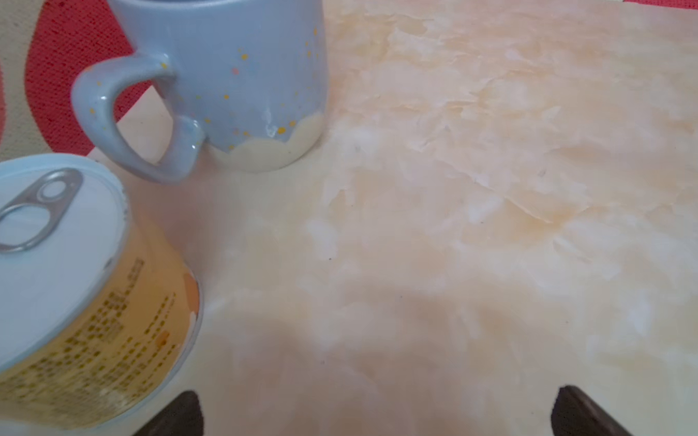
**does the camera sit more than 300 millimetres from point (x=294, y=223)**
no

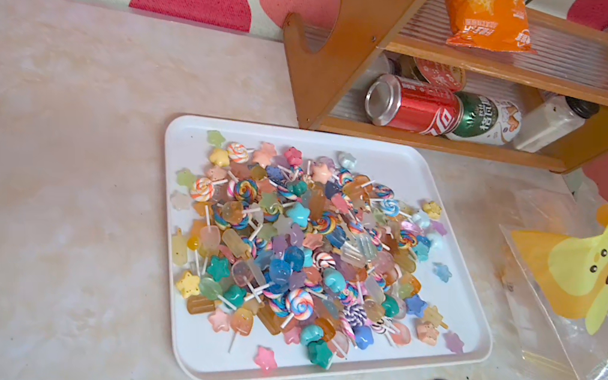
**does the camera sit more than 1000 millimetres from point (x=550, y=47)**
no

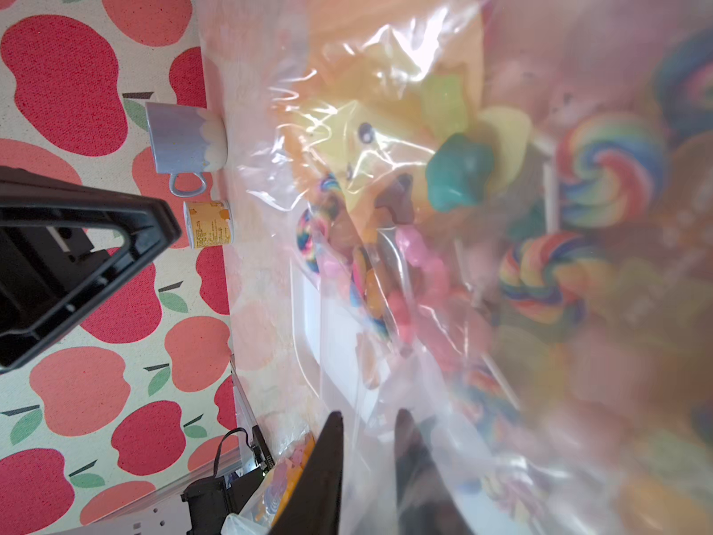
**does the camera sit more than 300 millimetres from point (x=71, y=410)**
yes

